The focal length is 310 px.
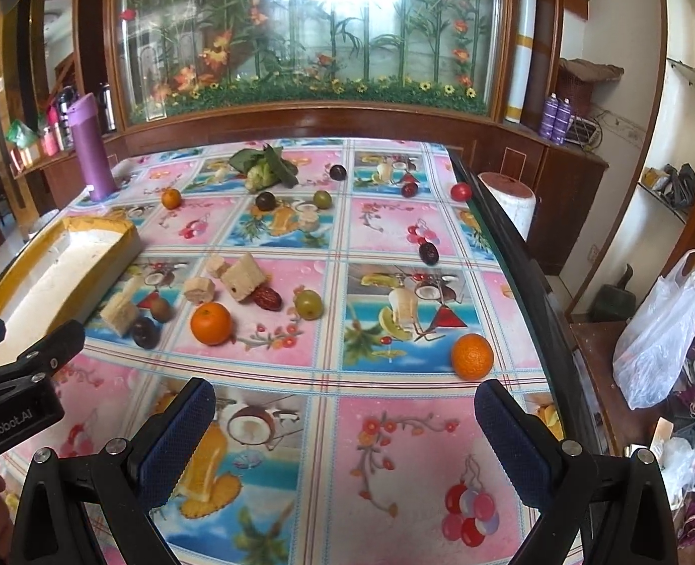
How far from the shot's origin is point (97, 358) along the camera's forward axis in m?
0.212

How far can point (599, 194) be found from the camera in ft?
3.621

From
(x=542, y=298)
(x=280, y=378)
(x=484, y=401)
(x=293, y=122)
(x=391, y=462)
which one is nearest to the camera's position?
(x=484, y=401)

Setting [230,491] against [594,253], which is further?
[594,253]

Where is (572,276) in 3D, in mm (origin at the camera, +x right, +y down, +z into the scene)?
(1217, -42, 1354)

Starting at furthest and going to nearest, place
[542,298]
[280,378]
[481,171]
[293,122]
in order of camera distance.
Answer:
1. [481,171]
2. [293,122]
3. [542,298]
4. [280,378]

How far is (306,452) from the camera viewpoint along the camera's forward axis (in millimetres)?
177

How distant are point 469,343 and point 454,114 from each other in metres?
1.245

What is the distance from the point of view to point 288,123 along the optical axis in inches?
46.25

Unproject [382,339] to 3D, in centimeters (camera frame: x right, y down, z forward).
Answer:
(2.9, 4.7, 24.9)

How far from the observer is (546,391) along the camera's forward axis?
20.7 cm

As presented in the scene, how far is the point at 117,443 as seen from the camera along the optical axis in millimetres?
59

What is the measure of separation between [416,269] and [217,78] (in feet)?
4.417

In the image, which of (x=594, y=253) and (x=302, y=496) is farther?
(x=594, y=253)

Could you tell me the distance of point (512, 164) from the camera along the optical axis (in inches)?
46.28

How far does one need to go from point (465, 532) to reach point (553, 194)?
145.2cm

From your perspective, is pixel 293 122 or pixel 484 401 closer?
pixel 484 401

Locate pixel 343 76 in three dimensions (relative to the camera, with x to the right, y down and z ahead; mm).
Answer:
(-12, -877, 1111)

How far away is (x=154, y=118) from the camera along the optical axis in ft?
3.752

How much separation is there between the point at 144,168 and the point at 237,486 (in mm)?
658

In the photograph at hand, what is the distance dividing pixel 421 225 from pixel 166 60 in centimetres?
147.8

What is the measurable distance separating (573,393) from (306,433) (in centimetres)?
22.0

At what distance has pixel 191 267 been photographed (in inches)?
12.11
